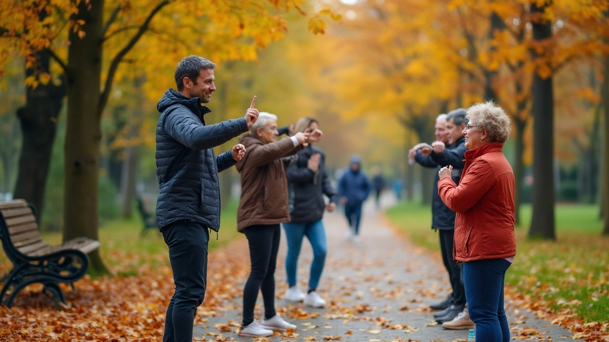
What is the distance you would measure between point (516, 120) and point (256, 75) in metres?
11.4

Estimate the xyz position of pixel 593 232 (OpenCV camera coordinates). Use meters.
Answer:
(7.14, 1.53, 15.55)

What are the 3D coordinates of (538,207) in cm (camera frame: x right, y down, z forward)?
(493, 78, 1323)

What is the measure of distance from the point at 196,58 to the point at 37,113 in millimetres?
7288

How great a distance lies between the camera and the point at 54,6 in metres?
9.01

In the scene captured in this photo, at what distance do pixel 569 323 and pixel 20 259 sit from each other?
560cm

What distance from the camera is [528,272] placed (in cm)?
895

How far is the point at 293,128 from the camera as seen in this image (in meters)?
7.11

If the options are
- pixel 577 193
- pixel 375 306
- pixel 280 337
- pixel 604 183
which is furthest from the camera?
pixel 577 193

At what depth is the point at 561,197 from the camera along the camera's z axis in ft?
127

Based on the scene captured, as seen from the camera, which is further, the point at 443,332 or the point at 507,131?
the point at 443,332

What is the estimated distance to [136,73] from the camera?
40.1ft

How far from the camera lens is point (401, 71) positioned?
26969 mm

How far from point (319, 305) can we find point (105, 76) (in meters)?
6.81

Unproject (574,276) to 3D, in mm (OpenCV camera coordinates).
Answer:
(3546, 1381, 8250)

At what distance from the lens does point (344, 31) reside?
3189 cm

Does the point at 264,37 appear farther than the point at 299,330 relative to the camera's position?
Yes

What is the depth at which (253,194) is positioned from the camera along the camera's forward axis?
5.96 m

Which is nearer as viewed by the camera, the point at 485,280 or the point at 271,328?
the point at 485,280

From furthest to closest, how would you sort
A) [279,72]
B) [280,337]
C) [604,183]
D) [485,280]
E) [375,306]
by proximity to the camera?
[279,72] > [604,183] > [375,306] > [280,337] > [485,280]

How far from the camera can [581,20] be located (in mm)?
12195

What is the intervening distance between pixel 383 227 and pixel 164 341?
17.4 meters

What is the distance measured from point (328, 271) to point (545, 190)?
5426 millimetres
